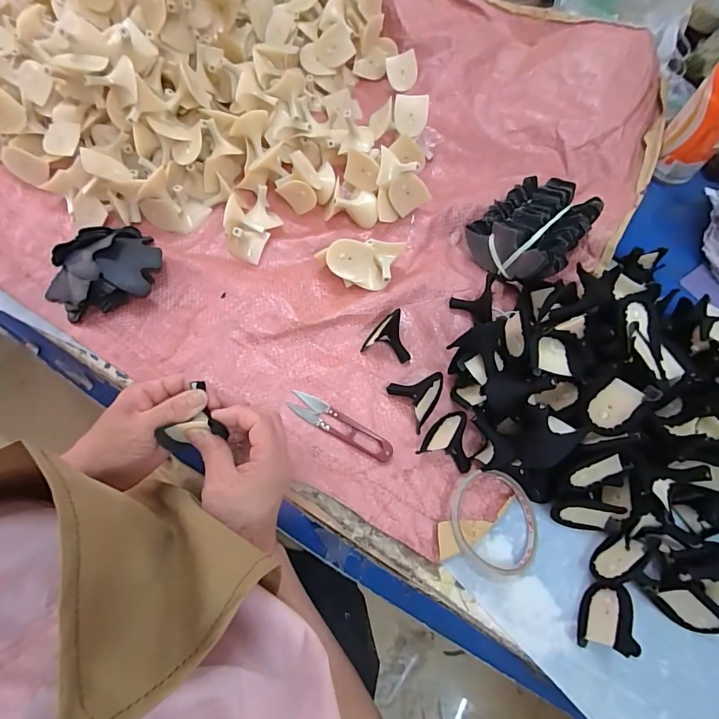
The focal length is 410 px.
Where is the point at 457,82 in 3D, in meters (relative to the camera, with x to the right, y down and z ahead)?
(0.141, -0.400, 0.593)

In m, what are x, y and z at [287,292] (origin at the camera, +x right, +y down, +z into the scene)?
(-0.082, -0.075, 0.463)

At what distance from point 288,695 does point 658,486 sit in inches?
13.01

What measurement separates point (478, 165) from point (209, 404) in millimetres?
464

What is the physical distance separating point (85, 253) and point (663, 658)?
67.0 centimetres

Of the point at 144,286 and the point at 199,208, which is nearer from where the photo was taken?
the point at 144,286

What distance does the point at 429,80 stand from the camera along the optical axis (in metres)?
0.581

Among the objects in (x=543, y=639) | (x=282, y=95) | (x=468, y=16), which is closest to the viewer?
(x=543, y=639)

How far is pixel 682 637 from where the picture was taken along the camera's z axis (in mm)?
353

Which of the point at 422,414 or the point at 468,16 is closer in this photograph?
the point at 422,414

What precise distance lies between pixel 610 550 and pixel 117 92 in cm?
68.4

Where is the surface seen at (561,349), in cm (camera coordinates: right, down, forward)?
(17.8, -0.8, 36.3)

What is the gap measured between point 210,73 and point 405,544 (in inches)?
24.24

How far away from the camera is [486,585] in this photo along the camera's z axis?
0.366 m

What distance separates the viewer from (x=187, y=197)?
1.690 ft

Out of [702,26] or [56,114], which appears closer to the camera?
[56,114]

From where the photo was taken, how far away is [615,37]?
548 mm

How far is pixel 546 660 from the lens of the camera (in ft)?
1.119

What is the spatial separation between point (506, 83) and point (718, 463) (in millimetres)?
549

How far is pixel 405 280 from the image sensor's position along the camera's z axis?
468 mm

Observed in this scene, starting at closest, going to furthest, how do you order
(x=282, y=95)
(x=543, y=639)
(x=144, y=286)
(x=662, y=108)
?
1. (x=543, y=639)
2. (x=144, y=286)
3. (x=282, y=95)
4. (x=662, y=108)

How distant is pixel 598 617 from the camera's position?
0.345 meters

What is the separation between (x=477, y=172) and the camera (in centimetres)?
54.6
